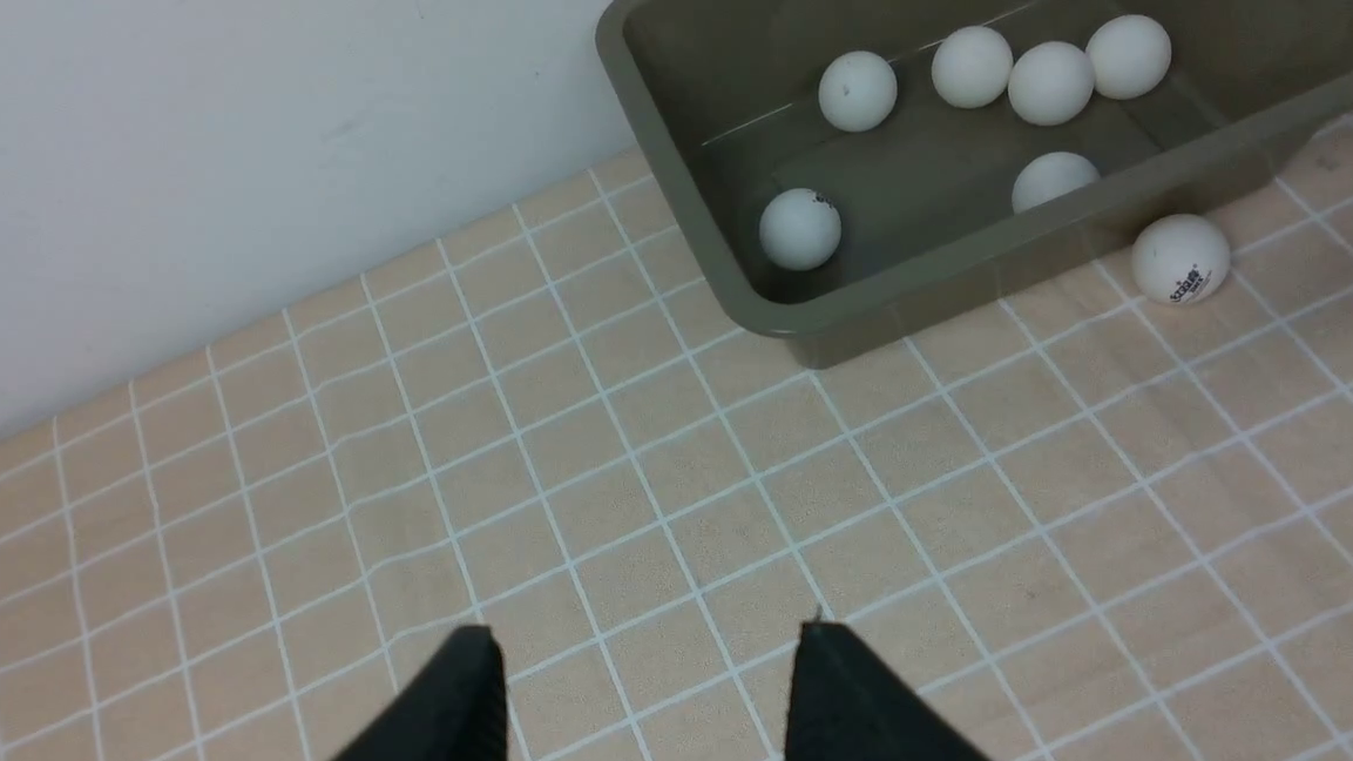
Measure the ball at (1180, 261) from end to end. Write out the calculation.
Actual size ≈ 3.9 cm
Opposite edges: (1176, 214), (1185, 303)
Apparent size = √((1185 - 1176)² + (303 - 214)²) = 89 px
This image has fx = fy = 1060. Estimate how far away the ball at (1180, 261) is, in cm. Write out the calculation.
Distance from the camera = focal length · actual size / apparent size = 1060 · 3.9 / 89 = 46.4 cm
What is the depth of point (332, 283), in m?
0.618
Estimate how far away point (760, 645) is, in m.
0.456
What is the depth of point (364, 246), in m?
0.606
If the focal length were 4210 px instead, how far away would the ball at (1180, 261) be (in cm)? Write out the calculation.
Distance from the camera = focal length · actual size / apparent size = 4210 · 3.9 / 89 = 184.5 cm
